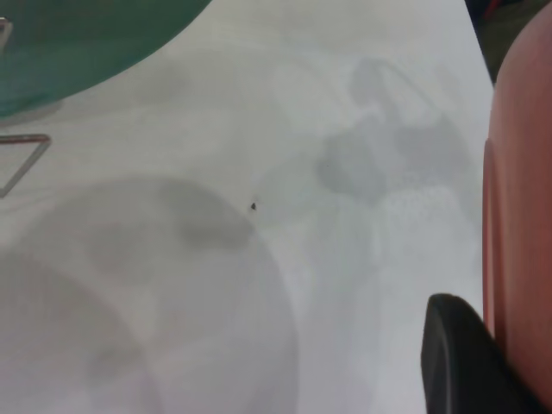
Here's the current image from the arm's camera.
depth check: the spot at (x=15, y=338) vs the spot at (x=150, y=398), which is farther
the spot at (x=150, y=398)
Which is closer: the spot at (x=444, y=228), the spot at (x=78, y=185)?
the spot at (x=78, y=185)
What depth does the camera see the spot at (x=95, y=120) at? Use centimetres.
28 centimeters
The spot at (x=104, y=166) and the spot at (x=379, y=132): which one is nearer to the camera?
the spot at (x=104, y=166)
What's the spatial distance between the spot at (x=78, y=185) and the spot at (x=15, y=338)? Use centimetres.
8 centimeters
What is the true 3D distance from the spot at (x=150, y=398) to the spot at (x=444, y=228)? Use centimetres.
34 centimeters
